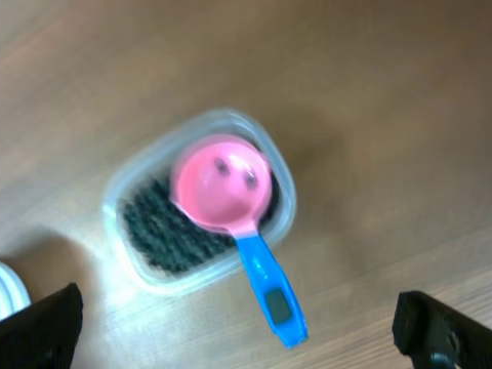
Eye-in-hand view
Is the pink scoop less than 310 mm from where the fingers end?
A) No
B) Yes
B
